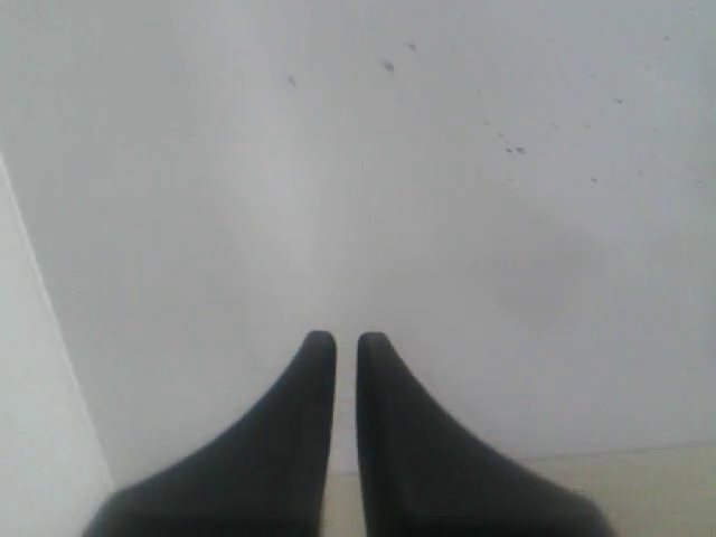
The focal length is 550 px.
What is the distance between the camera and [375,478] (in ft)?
0.277

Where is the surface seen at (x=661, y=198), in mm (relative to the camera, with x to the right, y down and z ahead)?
(262, -39, 477)

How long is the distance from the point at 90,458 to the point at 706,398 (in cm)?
60.6

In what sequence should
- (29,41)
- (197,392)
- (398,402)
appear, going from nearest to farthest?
(398,402), (29,41), (197,392)

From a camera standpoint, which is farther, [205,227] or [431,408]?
[205,227]

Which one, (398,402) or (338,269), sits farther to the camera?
(338,269)

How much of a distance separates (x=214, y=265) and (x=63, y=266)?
13.8cm

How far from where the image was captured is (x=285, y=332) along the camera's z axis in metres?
0.535

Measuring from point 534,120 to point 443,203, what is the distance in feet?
0.333

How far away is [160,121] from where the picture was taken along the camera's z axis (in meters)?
0.457

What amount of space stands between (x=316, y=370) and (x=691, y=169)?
47.8 centimetres

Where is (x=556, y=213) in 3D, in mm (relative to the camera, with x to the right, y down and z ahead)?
(177, -27, 489)

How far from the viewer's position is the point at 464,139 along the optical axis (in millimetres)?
470

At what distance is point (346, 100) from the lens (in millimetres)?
451

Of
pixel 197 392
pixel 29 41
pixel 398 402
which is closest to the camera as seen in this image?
pixel 398 402

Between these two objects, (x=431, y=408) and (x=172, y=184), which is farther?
(x=172, y=184)

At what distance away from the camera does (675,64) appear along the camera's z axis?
444 mm

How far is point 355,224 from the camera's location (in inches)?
19.36

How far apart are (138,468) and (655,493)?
1.675ft

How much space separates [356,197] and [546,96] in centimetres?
17.8

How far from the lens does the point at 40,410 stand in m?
0.511

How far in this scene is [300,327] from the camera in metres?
0.528

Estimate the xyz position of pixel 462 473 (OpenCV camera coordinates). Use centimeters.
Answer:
(1.2, 2.7, 6.5)
